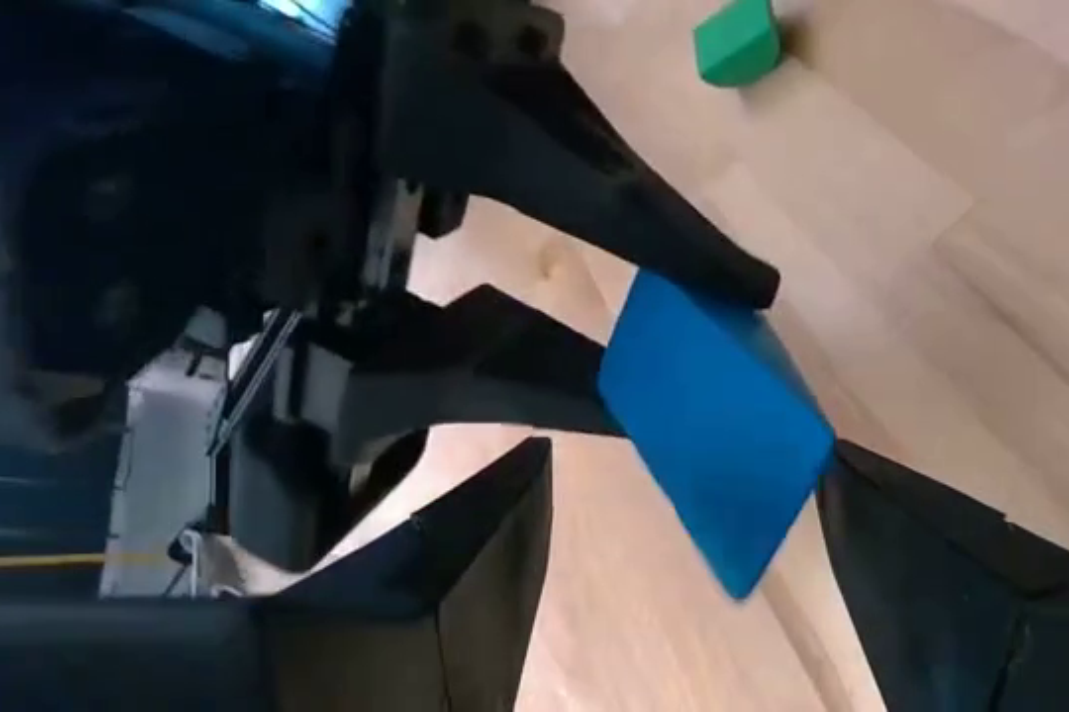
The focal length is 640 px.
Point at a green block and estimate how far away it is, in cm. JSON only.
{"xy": [735, 38], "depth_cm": 27.6}
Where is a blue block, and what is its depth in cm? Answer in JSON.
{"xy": [703, 392], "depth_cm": 11.0}
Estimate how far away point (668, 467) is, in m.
0.11
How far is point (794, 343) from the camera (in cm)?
24.3
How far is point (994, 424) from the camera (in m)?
0.19
